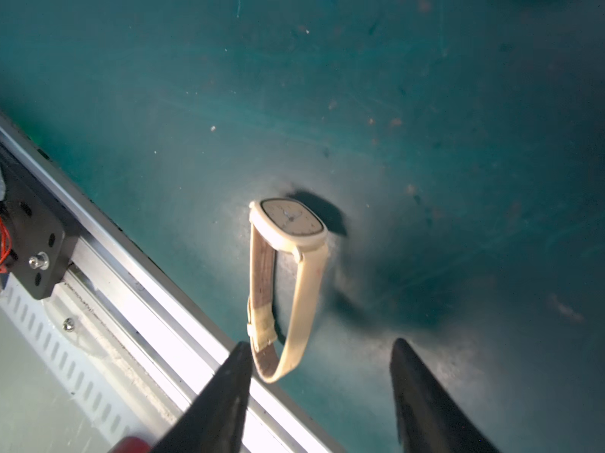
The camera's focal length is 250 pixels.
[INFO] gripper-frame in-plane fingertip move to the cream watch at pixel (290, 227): left: 1.2 cm / up: 3.4 cm
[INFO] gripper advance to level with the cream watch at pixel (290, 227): 3.7 cm
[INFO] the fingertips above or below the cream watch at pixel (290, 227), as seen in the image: below
